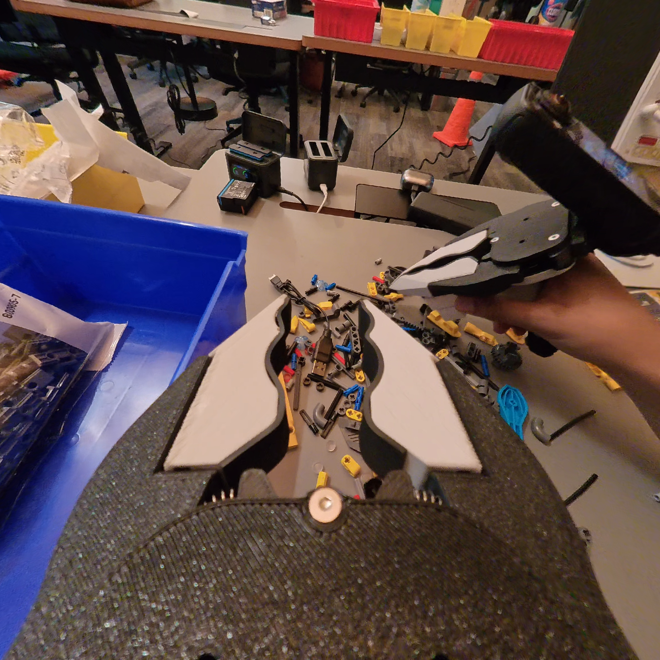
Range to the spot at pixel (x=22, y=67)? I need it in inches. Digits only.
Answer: 64.2
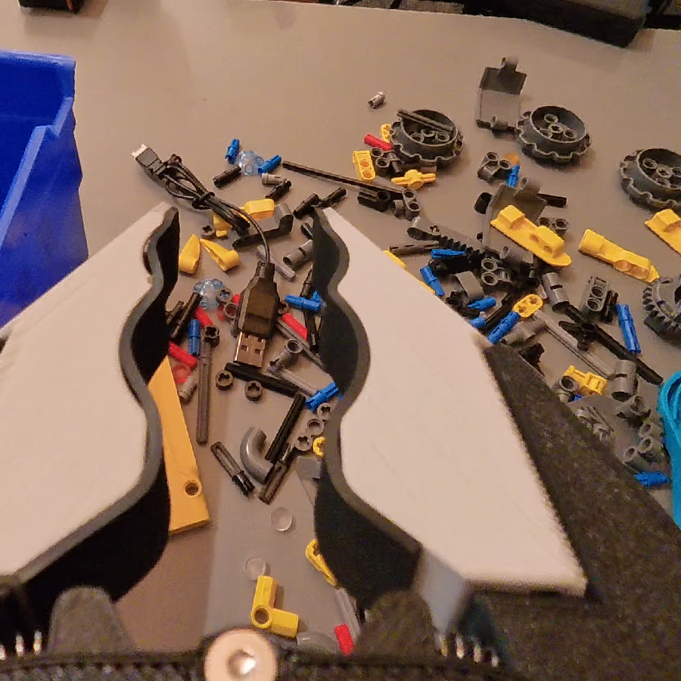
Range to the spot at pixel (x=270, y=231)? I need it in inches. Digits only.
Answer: 11.3
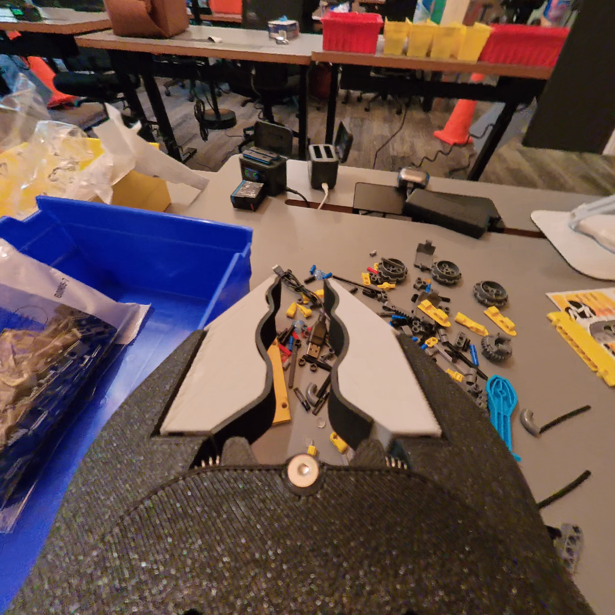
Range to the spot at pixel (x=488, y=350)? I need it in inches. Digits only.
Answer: 10.5
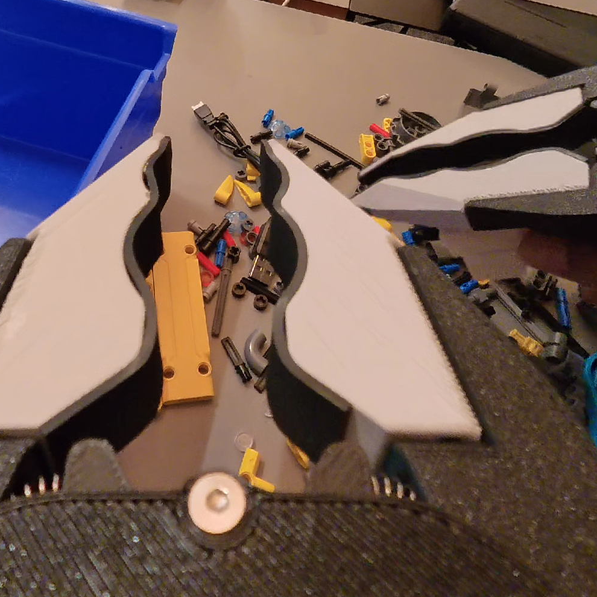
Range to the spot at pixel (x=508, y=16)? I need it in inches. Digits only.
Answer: 16.3
